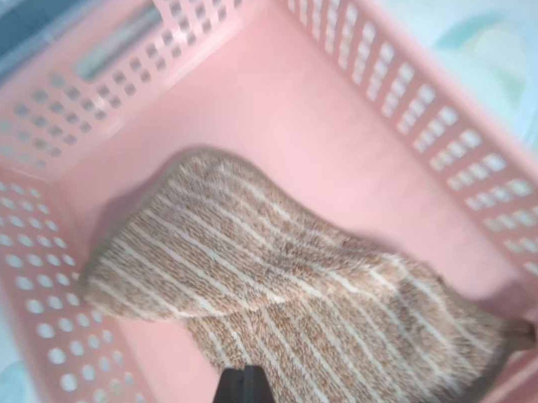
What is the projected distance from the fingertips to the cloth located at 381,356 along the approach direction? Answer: The cloth located at 381,356 lies ahead of the gripper tips, along the gripper axis, by 6.7 cm.
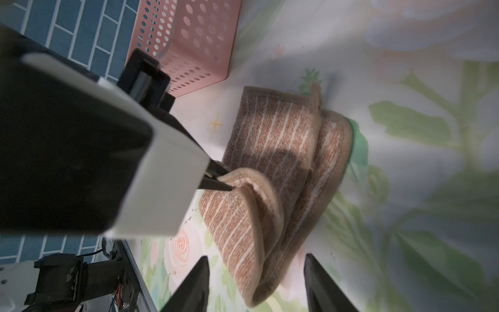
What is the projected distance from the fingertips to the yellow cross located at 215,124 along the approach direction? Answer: The yellow cross located at 215,124 lies ahead of the gripper tips, along the gripper axis, by 18.5 cm.
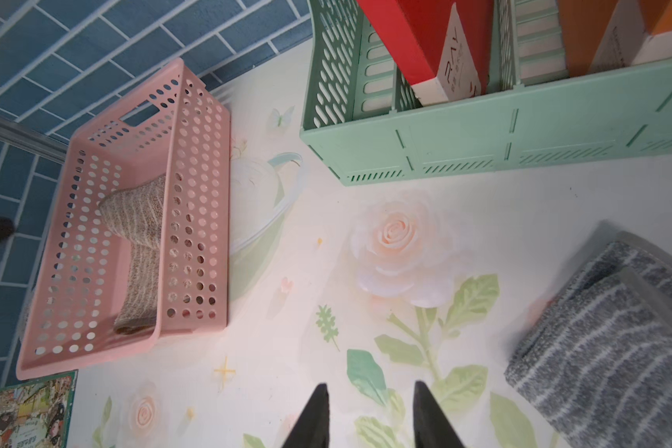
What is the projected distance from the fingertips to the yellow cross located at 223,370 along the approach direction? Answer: The yellow cross located at 223,370 lies ahead of the gripper tips, along the gripper axis, by 14.7 cm.
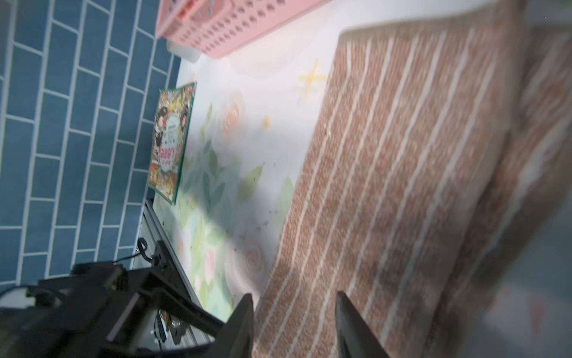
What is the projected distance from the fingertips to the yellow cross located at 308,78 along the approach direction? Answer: The yellow cross located at 308,78 lies ahead of the gripper tips, along the gripper axis, by 13.3 cm.
